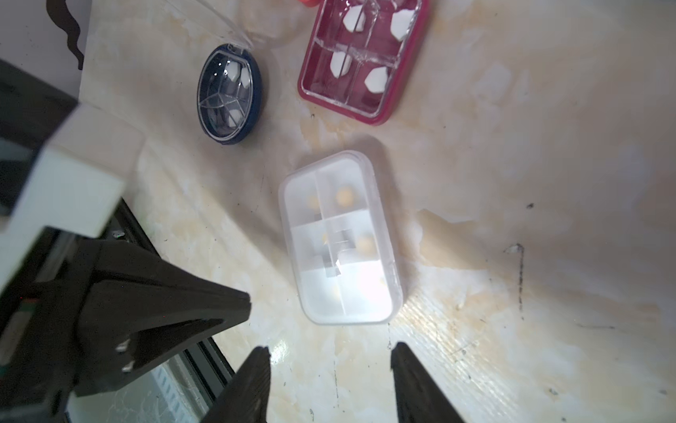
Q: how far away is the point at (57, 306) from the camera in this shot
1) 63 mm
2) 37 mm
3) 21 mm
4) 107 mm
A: 4
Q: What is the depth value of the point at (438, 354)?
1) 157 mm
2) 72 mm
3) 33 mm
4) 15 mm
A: 1
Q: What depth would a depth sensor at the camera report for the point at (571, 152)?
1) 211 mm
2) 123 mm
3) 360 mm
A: 2
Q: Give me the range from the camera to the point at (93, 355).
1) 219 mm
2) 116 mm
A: 2
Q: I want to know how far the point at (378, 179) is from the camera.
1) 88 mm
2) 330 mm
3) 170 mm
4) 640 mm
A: 3
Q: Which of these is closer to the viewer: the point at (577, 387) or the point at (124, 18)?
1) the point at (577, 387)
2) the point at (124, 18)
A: 1
